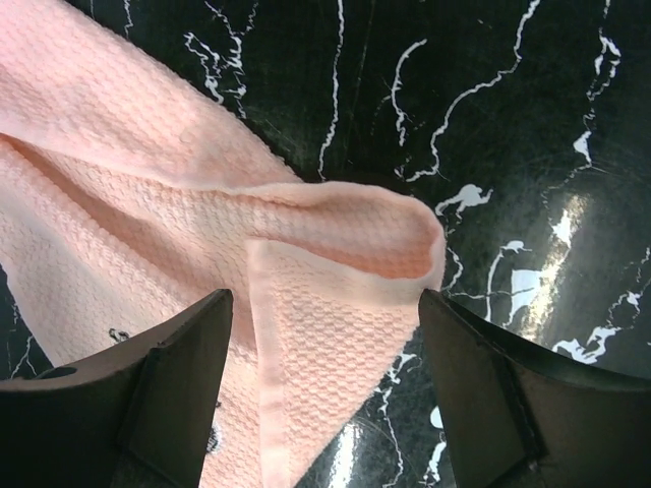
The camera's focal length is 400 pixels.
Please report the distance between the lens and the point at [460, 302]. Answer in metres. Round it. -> Approximately 0.18 metres.
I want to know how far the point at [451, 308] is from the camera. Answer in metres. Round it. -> I'd say 0.12 metres.
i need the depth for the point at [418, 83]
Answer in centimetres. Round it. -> Depth: 16 centimetres.
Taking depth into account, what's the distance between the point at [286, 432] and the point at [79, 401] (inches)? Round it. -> Roughly 5 inches in a straight line.
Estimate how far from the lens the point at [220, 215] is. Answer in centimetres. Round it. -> The point at [220, 215] sits about 17 centimetres away.
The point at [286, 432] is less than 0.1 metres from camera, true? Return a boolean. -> False
